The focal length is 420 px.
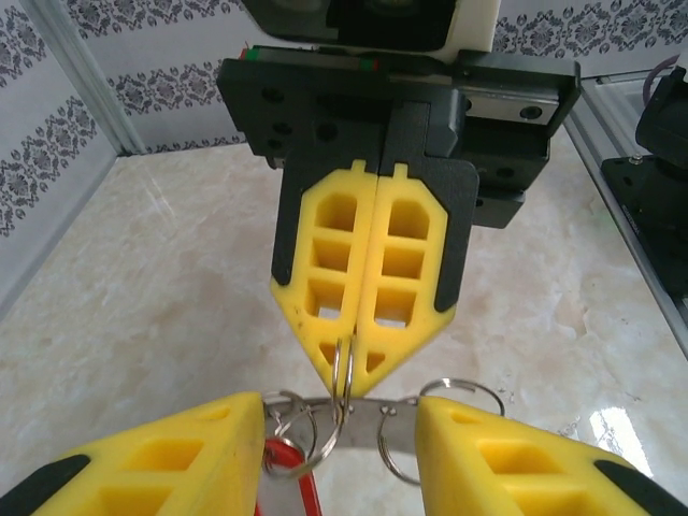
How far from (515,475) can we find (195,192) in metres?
0.62

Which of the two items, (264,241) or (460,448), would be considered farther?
(264,241)

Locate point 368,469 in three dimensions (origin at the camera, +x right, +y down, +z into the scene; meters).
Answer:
(0.024, 0.158, 0.321)

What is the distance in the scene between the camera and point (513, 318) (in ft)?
1.26

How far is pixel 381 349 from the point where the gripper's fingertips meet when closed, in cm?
2.4

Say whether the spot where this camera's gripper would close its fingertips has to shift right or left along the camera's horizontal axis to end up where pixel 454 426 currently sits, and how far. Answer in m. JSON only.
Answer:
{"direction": "right", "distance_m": 0.020}

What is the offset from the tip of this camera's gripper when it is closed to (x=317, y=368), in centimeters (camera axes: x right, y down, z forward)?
(-0.6, -0.5, 2.0)

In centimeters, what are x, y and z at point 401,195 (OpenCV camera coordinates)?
(1.7, -1.7, 11.1)

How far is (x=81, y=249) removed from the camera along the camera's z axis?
574 millimetres

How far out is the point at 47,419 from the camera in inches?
15.75

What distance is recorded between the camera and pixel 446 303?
11.0 centimetres

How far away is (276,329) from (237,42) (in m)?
0.47

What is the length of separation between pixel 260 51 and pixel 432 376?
1.002 feet

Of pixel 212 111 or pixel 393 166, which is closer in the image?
pixel 393 166

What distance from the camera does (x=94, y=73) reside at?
69.5 centimetres

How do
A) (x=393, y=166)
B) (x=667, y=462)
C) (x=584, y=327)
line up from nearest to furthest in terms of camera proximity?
(x=393, y=166)
(x=667, y=462)
(x=584, y=327)

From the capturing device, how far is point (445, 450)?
0.07m

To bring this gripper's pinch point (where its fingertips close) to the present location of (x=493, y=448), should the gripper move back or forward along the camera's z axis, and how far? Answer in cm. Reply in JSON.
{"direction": "back", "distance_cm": 2.2}

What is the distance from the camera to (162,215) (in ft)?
1.95

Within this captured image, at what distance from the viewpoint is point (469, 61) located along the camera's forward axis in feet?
0.39

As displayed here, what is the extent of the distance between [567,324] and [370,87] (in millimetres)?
338

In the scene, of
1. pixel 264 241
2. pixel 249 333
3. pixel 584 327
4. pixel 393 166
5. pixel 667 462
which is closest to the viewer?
pixel 393 166

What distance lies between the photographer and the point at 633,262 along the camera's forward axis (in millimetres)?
402

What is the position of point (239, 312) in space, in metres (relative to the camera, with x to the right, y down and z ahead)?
(-0.103, 0.054, 0.448)

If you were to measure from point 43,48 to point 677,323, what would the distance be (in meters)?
0.87

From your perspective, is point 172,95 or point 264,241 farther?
point 172,95

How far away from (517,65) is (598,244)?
375 millimetres
